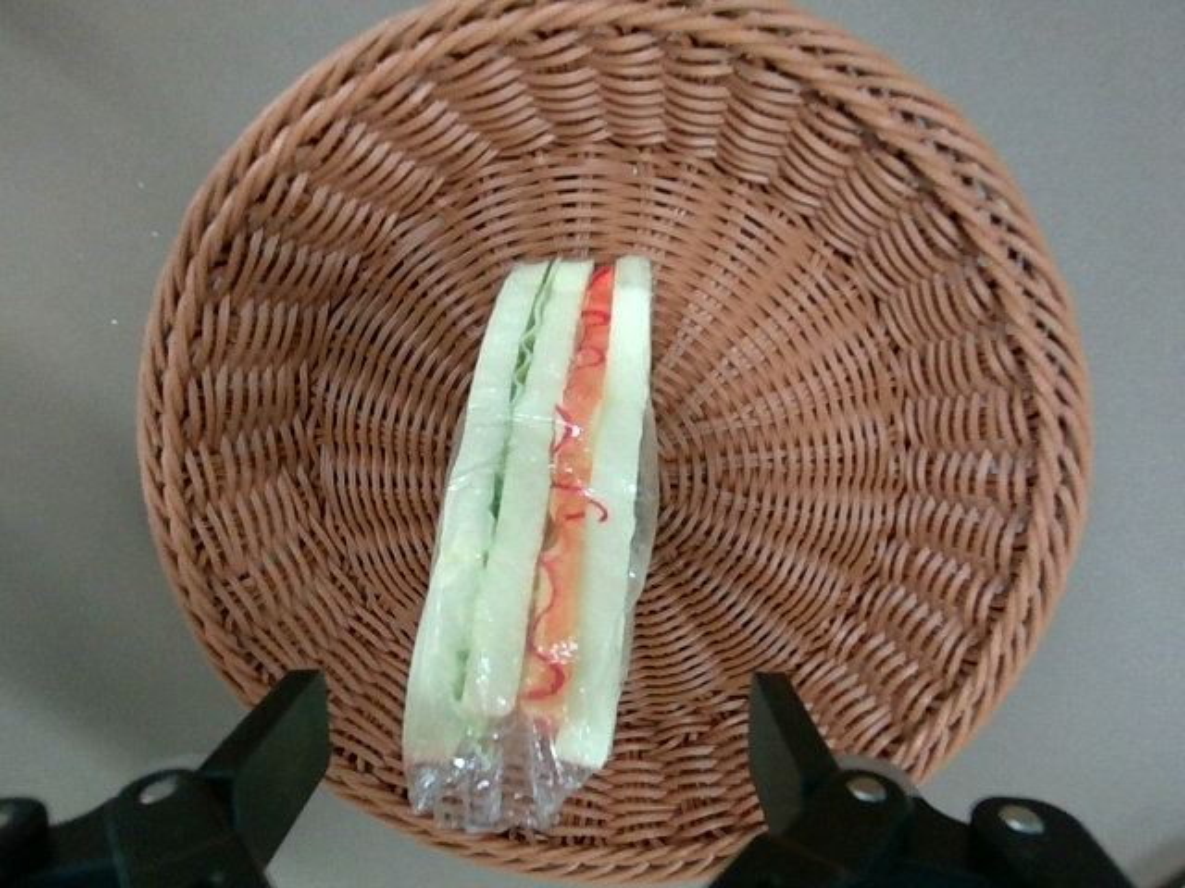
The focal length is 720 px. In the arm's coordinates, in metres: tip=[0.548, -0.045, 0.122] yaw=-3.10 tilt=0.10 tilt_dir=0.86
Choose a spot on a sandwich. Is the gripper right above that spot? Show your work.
Sandwich: pixel (539, 535)
Going straight down, the gripper lands at: (545, 679)
Error right in the image: about -0.004 m
Error up in the image: about 0.027 m
Image right, in the arm's axes = (cos(yaw), sin(yaw)) = (cos(-3.10), sin(-3.10)) = (-0.999, -0.042)
Image up, in the arm's axes = (-sin(yaw), cos(yaw)) = (0.042, -0.999)
Move = error right * image right + error up * image up = -0.004 * (-0.999, -0.042) + 0.027 * (0.042, -0.999) = (0.005, -0.027) m
New position = tip + move = (0.548, -0.045) + (0.005, -0.027) = (0.553, -0.072) m
Length of the move = sqrt(0.005^2 + (-0.027)^2) = 0.027 m
Lined up (within 0.02 m)? 0.027 >= 0.02, so no
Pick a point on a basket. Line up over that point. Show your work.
Basket: pixel (891, 298)
Going straight down, the gripper lands at: (545, 679)
Error right in the image: about 0.104 m
Error up in the image: about 0.083 m
Image right, in the arm's axes = (cos(yaw), sin(yaw)) = (cos(-3.10), sin(-3.10)) = (-0.999, -0.042)
Image up, in the arm's axes = (-sin(yaw), cos(yaw)) = (0.042, -0.999)
Move = error right * image right + error up * image up = 0.104 * (-0.999, -0.042) + 0.083 * (0.042, -0.999) = (-0.100, -0.087) m
New position = tip + move = (0.548, -0.045) + (-0.100, -0.087) = (0.448, -0.132) m
Length of the move = sqrt((-0.100)^2 + (-0.087)^2) = 0.133 m
Lined up already (within 0.02 m)? 0.133 >= 0.02, so no
